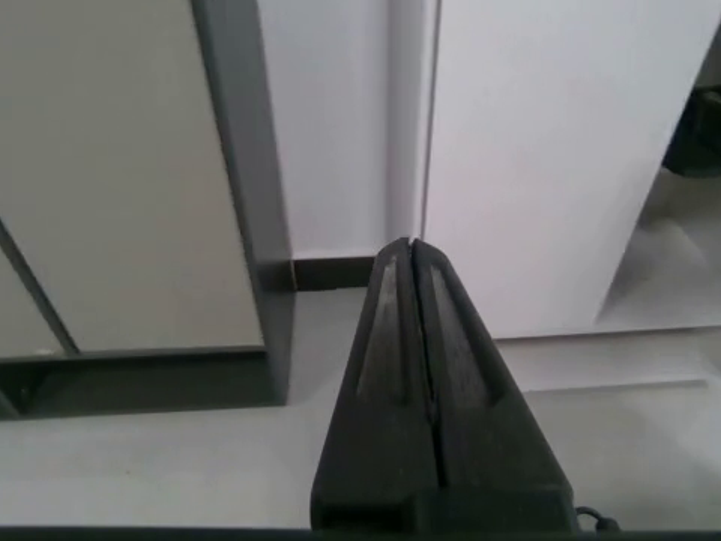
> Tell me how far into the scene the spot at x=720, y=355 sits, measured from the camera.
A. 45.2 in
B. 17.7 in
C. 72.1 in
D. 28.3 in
D.
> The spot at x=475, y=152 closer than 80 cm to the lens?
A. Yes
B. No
A.
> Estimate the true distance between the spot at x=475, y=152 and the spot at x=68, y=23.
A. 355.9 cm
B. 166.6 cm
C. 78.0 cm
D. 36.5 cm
D.
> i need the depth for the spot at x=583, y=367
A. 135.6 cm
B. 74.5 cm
B.
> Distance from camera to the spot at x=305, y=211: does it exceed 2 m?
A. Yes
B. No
B.
